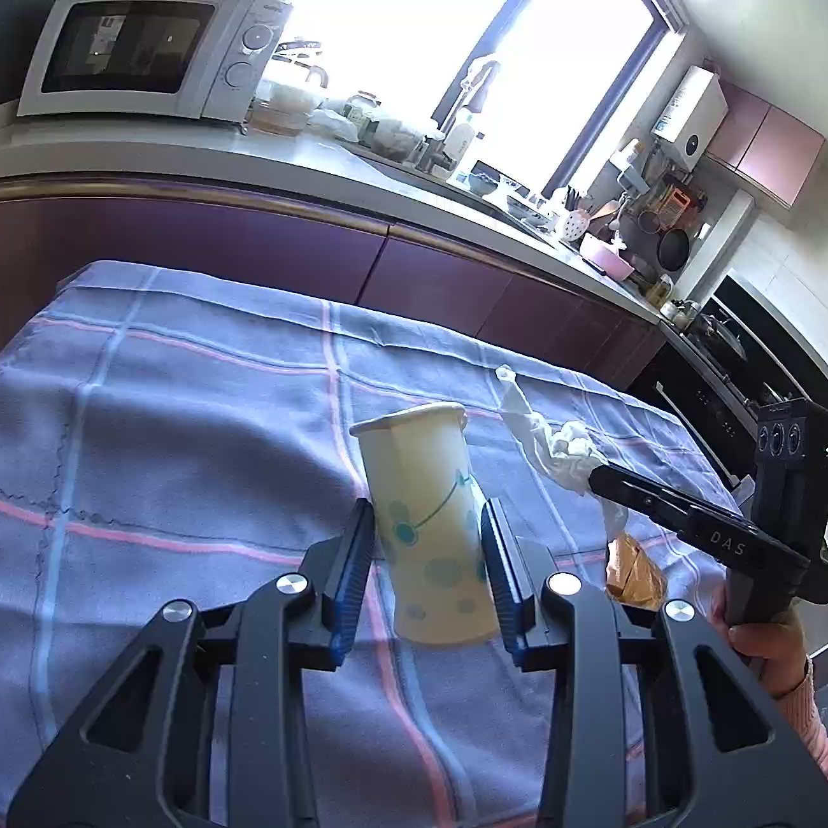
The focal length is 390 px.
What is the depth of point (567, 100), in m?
1.145
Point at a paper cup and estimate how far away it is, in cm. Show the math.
Position in the image: (416, 449)
Edges: (381, 538), (479, 516)
Size in the image = sqrt((479 - 381)^2 + (538 - 516)^2) = 100 px
Actual size: about 3.0 cm
Distance = focal length * actual size / size in the image = 390 * 3.0 / 100 = 11.7 cm
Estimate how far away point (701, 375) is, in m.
1.286
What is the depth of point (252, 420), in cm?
20.2
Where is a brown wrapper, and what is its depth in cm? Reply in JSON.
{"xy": [635, 582], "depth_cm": 26.6}
